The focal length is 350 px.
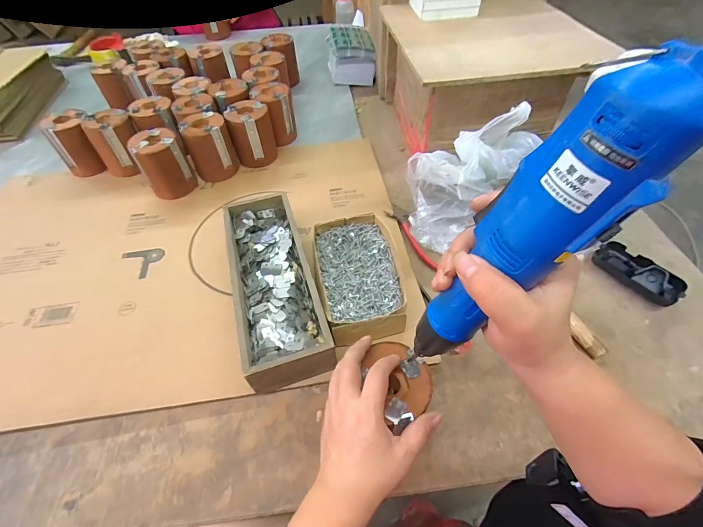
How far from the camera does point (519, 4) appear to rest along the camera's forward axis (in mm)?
647

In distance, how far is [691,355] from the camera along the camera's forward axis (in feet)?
1.409

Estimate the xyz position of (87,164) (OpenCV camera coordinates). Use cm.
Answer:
(-50.2, -18.9, 65.9)

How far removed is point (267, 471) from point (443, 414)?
20.5cm

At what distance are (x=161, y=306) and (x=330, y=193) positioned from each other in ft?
1.083

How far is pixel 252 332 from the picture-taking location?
42.5cm

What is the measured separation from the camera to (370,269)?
0.489m

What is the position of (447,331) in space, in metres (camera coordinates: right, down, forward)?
(0.068, 0.048, 0.245)

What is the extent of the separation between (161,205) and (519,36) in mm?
676

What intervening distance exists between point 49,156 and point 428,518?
1.073 metres

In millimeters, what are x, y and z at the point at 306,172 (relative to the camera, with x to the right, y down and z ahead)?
(-87, -175, 666)

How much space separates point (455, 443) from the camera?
383 millimetres

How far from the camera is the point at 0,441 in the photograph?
1.313 ft

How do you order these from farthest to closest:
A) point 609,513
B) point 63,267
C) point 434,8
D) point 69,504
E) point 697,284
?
point 434,8
point 63,267
point 697,284
point 69,504
point 609,513

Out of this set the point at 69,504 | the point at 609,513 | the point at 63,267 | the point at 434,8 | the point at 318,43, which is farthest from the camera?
the point at 318,43

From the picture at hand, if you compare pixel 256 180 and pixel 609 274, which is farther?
pixel 256 180

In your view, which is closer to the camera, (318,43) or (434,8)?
(434,8)

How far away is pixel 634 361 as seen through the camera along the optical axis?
1.422 ft

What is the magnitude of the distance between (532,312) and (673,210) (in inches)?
68.25

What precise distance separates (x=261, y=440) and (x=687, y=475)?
0.361m

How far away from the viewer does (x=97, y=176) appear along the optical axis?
0.682 metres

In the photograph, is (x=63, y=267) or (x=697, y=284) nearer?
(x=697, y=284)

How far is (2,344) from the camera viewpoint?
45.5 centimetres
